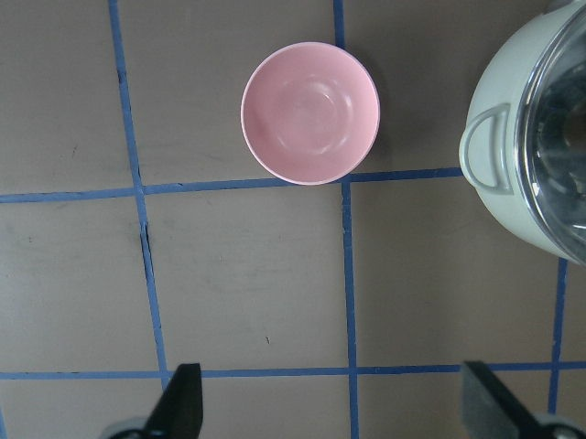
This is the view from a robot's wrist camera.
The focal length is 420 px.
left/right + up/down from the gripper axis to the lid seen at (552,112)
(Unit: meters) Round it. right 0.23, up 0.13
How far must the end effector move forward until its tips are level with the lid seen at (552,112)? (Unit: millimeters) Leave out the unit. 254
